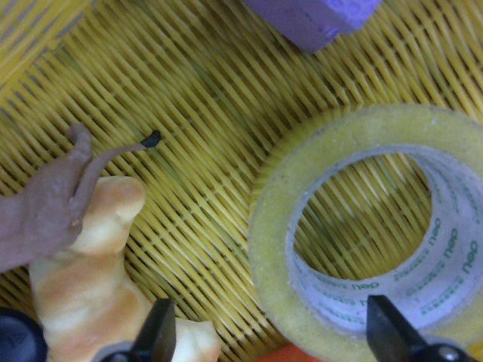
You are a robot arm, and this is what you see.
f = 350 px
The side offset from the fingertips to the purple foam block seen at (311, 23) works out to 12 mm to the right.
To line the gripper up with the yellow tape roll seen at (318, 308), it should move 19 mm to the right and 8 mm up.
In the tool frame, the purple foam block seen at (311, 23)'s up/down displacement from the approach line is 118 mm up.
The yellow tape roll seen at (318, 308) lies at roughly 143 mm from the camera.
